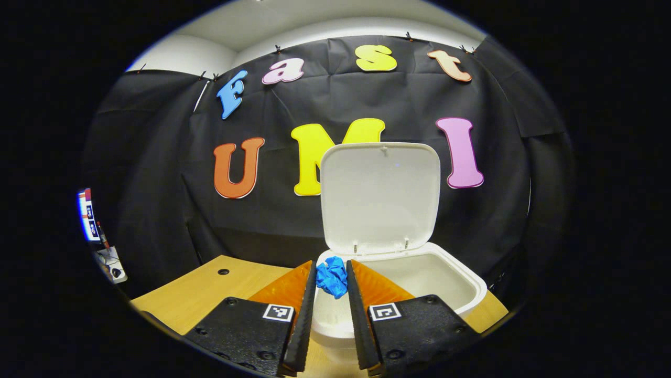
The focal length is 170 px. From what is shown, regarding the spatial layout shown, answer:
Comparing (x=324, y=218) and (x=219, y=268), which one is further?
(x=219, y=268)

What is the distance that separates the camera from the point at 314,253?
0.577 meters

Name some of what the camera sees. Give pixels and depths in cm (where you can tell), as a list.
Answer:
- blue crumpled paper (332, 277): 12.1 cm
- bin (419, 273): 21.7 cm
- tabletop (210, 294)

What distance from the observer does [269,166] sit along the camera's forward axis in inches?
24.17

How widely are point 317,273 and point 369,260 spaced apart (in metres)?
0.137

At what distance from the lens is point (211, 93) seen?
24.73 inches

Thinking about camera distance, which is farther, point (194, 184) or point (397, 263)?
point (194, 184)

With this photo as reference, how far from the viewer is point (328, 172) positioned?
23.2 cm

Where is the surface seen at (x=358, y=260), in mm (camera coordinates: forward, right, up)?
(238, 39, -116)

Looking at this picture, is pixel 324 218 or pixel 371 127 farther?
pixel 371 127

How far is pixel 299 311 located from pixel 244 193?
0.668m

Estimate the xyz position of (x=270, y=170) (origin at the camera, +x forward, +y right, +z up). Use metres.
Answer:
(0.614, -0.244, 0.101)

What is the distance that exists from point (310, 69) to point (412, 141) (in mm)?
601

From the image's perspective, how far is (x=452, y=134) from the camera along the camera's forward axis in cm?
49.1

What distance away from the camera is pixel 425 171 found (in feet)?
0.740

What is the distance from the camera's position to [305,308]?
0.068 meters

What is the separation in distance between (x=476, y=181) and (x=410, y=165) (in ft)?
1.577

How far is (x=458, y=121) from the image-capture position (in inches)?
18.52
